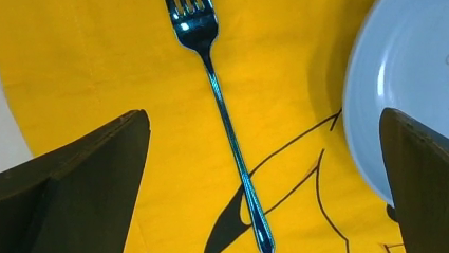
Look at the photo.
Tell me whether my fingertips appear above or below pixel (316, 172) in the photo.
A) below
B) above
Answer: B
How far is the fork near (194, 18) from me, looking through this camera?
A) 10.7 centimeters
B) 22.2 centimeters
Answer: B
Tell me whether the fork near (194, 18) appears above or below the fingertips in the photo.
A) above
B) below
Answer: A
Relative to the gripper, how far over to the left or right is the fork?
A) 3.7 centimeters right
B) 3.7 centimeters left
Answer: B
